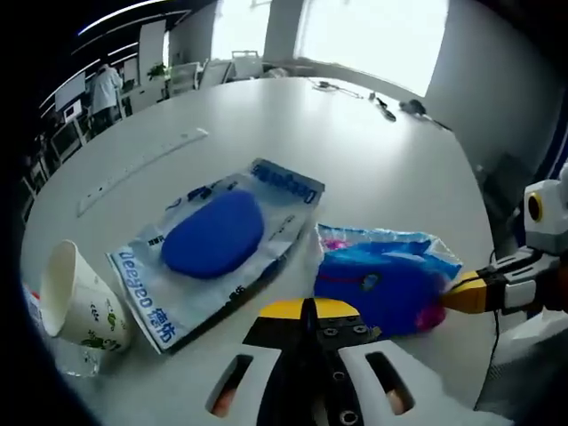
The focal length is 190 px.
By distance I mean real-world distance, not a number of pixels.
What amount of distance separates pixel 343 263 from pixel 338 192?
13.1 cm

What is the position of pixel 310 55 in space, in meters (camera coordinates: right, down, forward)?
(0.285, -2.088, 1.834)

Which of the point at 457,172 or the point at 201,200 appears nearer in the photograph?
the point at 201,200

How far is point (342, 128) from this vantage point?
15.44 inches

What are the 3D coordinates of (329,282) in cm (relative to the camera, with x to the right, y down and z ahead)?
(2.9, 4.6, 11.6)

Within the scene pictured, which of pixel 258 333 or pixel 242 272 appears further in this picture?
pixel 242 272

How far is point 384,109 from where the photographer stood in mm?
649

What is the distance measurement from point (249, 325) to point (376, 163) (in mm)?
308

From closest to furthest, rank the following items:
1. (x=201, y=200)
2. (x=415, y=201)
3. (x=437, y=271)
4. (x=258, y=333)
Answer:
(x=258, y=333), (x=437, y=271), (x=201, y=200), (x=415, y=201)

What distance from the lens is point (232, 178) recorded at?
8.50 inches

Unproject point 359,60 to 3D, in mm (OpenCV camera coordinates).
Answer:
(795, -1755, 1486)

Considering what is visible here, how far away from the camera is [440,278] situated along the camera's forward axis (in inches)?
4.13

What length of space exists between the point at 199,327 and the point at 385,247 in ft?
0.531

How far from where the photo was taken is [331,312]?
8.3cm

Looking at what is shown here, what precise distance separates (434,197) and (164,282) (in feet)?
1.265

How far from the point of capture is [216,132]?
0.331 metres

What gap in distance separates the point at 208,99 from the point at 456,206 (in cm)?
76.3

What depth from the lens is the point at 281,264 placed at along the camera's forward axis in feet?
0.516

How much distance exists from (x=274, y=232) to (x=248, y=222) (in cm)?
2.6

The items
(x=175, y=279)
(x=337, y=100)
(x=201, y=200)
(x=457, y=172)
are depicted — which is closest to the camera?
(x=175, y=279)

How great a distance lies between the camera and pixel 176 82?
1.952 metres

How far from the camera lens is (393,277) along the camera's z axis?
11.2 cm

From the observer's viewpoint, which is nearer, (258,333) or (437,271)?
(258,333)
